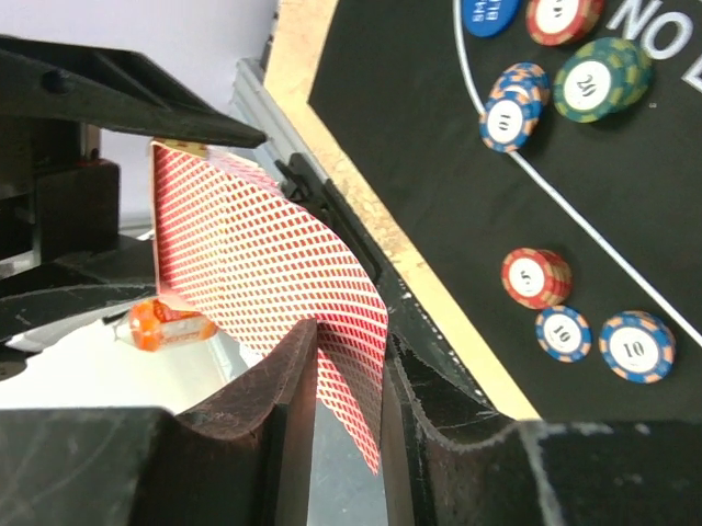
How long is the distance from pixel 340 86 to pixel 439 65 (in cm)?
14.0

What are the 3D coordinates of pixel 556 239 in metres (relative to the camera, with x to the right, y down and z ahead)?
(0.139, -0.016, 0.323)

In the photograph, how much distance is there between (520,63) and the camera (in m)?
0.323

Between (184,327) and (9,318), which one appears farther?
(184,327)

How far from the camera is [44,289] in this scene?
197 millimetres

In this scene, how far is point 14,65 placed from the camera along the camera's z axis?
157mm

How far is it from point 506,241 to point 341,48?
10.50 inches

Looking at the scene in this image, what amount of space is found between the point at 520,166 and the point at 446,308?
141mm

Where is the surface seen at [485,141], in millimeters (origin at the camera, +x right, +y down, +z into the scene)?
(100, -91, 358)

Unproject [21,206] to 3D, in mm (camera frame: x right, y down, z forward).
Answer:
(-146, -25, 208)

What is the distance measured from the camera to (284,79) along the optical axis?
1.917ft

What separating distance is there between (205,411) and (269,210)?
0.088 meters

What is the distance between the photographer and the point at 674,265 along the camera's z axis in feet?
0.872

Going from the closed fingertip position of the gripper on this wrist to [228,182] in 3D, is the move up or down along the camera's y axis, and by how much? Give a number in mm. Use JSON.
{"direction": "up", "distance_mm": 56}

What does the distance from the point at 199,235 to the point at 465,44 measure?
0.275m

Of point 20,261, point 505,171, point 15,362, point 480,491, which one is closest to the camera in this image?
point 480,491

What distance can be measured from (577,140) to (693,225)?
0.276 feet

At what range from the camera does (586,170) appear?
0.981 ft

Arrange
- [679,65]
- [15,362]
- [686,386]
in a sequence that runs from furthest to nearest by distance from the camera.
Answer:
[15,362] → [686,386] → [679,65]

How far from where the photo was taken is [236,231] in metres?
0.167

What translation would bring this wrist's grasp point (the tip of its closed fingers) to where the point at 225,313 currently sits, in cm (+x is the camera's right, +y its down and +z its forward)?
(-4.6, -0.9, 3.4)

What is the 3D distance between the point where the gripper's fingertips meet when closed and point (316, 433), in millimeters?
547

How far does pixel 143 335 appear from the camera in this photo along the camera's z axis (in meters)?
0.792

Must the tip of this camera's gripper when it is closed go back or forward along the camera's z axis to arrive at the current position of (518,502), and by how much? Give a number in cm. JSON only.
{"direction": "back", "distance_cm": 11.6}

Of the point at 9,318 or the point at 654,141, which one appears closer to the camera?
the point at 9,318

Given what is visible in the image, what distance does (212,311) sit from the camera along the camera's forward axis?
18.7 centimetres
